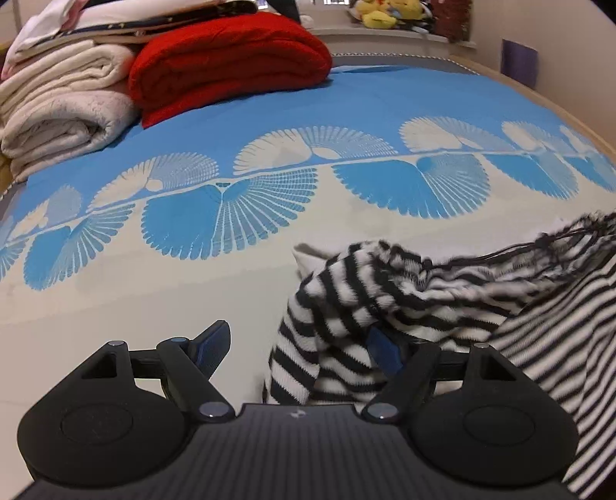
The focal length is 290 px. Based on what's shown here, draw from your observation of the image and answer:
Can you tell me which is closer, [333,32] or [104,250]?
[104,250]

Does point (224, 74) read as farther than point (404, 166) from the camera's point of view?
Yes

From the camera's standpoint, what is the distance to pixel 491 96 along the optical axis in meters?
0.676

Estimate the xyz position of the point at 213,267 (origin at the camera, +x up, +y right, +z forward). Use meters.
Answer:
(-0.011, -0.096, 0.306)

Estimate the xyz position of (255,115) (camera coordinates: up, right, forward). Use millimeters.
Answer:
(329, -104, 599)

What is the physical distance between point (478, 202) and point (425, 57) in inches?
47.05

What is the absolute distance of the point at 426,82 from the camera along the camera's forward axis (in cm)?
72.9

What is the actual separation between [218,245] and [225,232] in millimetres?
22

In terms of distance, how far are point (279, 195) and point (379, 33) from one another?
3.859 ft

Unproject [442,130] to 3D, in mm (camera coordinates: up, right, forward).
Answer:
(260, 290, 493)

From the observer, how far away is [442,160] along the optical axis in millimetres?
415

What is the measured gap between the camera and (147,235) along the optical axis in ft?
1.156

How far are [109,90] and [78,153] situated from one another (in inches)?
7.97

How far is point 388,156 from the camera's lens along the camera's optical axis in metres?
0.431

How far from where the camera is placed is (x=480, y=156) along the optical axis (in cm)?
42.5

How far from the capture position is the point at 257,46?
0.572 meters

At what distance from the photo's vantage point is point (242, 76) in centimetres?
64.8

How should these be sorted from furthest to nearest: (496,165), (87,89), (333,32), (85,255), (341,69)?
(333,32)
(341,69)
(87,89)
(496,165)
(85,255)

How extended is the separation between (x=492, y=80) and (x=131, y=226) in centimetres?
134.6

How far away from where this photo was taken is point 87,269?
0.322 meters

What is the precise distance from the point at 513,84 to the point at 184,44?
118.7cm

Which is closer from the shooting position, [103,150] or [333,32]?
[103,150]

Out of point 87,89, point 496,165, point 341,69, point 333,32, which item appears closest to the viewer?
point 496,165
